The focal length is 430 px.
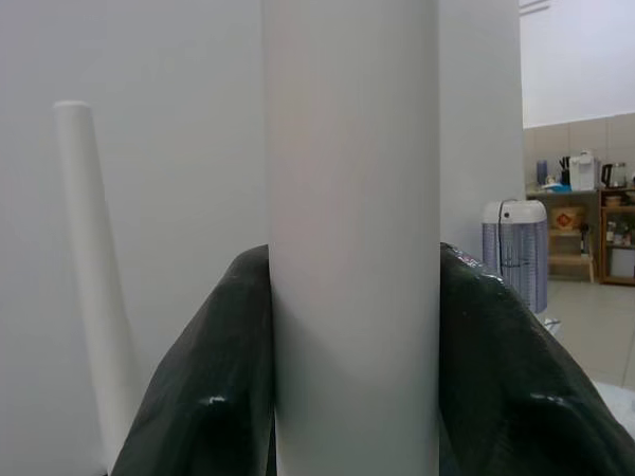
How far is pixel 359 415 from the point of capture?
0.07m

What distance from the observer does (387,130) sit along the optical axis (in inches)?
2.65

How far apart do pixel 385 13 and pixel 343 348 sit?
0.175 feet

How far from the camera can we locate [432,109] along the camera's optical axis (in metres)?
0.07

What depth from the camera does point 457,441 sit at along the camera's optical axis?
6.8 centimetres

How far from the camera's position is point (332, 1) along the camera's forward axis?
0.07 metres

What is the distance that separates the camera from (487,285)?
0.07 metres

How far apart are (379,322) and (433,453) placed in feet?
0.10

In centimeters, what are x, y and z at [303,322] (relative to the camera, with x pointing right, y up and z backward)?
(-0.2, -1.4, -7.2)

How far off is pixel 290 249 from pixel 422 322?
0.083 ft

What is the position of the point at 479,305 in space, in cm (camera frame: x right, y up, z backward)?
(2.5, -1.1, -6.7)

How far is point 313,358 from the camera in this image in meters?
0.07

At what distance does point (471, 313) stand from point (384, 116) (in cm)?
3.4

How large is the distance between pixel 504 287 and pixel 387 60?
0.135 ft

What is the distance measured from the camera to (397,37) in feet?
0.22

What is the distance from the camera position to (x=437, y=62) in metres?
0.07

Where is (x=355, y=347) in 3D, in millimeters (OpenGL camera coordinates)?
(6, -18, -70)

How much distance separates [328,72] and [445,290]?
0.04 meters
